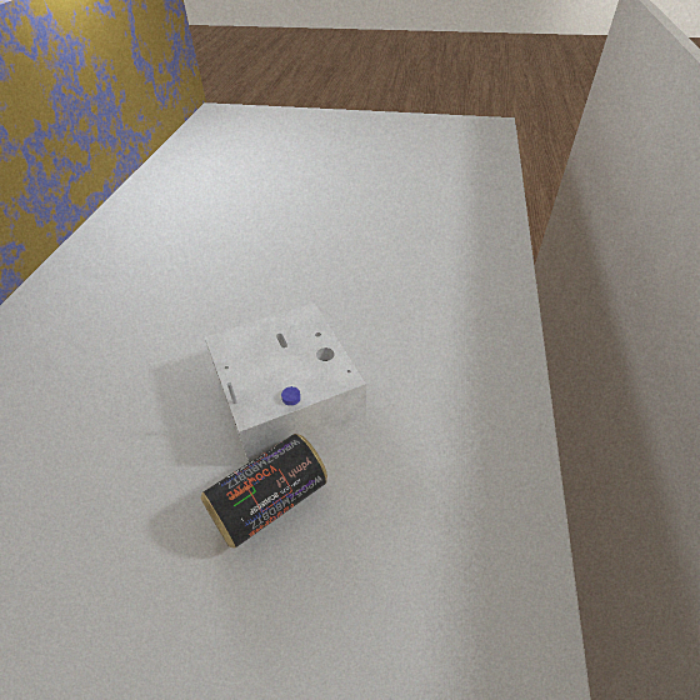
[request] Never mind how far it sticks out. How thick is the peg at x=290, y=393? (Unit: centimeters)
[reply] About 2.1 cm
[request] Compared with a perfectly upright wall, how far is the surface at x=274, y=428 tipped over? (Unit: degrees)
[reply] About 0°
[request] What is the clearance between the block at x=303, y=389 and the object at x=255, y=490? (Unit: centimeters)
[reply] About 0.7 cm
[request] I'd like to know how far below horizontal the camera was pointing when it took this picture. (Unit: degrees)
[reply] About 47°
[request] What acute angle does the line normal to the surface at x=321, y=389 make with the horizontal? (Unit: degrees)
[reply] About 90°
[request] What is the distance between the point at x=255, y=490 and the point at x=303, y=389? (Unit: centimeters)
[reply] About 12.7 cm
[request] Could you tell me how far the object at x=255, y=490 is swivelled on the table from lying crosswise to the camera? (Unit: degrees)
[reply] About 38°
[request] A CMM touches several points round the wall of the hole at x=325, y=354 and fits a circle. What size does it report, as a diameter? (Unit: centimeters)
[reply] About 2.3 cm
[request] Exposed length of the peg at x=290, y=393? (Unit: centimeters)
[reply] About 0.8 cm
